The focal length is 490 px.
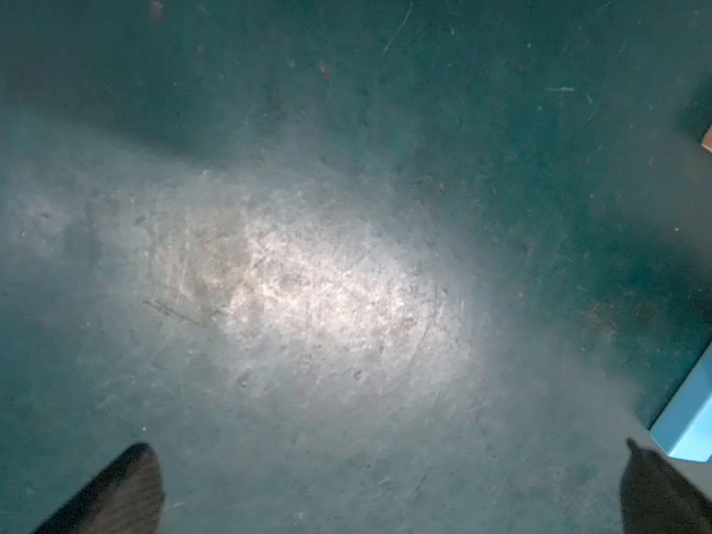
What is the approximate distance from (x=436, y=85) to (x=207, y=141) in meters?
0.066

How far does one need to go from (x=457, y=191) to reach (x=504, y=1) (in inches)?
2.14

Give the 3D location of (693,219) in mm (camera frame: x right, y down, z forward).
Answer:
(129, -17, 178)

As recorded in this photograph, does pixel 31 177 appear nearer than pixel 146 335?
Yes

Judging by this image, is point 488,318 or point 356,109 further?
point 488,318

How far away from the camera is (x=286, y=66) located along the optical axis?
0.128 meters

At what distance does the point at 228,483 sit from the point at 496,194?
14.0cm

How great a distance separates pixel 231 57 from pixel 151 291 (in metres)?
0.070

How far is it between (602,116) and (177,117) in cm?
13.0

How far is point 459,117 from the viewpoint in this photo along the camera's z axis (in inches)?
5.62

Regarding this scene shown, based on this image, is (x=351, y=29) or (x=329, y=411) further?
(x=329, y=411)

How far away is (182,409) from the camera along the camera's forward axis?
17.7cm

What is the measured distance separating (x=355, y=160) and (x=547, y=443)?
15.4 cm

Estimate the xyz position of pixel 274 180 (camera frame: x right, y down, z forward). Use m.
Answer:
(-0.023, -0.024, 0.143)

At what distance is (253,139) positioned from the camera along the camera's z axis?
13.6 cm

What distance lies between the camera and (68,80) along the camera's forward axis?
12.2 centimetres

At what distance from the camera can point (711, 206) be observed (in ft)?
0.577

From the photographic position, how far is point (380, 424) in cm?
19.7

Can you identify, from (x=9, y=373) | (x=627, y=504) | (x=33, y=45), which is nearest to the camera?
(x=627, y=504)

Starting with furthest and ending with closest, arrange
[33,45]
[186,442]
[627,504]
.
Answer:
[186,442] > [33,45] > [627,504]

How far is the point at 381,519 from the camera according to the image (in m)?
0.223

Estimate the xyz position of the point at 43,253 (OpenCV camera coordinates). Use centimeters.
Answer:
(-8.5, -0.5, 14.2)

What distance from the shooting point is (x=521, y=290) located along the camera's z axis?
0.178m
